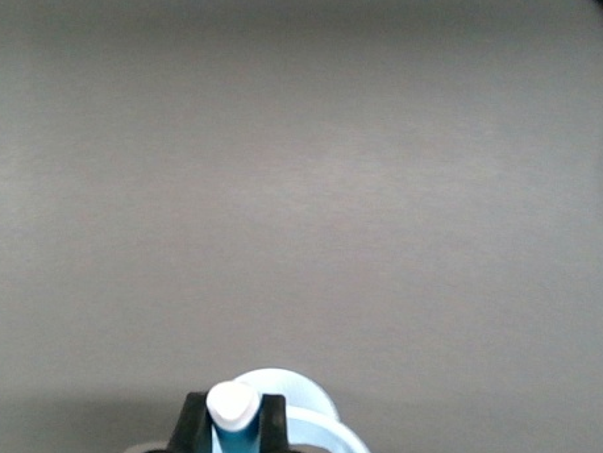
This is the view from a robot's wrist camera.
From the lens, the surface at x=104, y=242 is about 30.9 centimeters away.
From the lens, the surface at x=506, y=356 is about 31.8 centimeters away.
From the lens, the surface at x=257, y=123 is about 32.3 centimeters away.
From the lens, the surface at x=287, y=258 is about 31.5 centimeters away.
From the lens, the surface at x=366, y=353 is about 31.2 centimeters away.
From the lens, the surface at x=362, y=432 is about 30.7 centimeters away.
